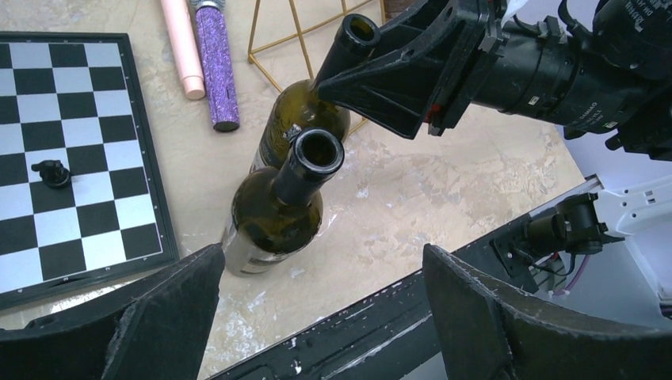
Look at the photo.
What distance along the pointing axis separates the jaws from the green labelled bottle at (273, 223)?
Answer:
7.0 cm
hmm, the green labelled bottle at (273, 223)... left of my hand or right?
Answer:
left
